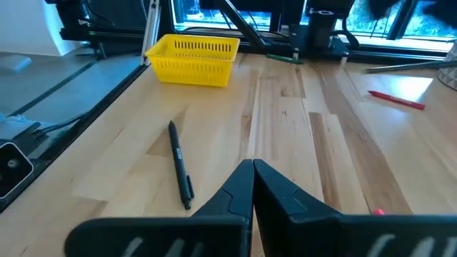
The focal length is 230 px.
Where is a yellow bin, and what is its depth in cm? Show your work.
Position in the image: (191, 59)
Edges: (146, 55), (232, 62)
Span in pixels = √((232 − 146)² + (62 − 55)²) = 86 px
Physical span ≈ 14.5 cm
Depth = focal length × physical span ÷ span in pixels = 230 × 14.5 ÷ 86 = 38.8 cm
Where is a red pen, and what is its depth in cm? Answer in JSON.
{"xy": [418, 106], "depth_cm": 38.2}
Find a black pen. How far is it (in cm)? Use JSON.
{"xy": [186, 191], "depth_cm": 23.8}
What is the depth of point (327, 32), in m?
0.50
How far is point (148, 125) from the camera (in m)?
0.33
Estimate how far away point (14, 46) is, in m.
2.46
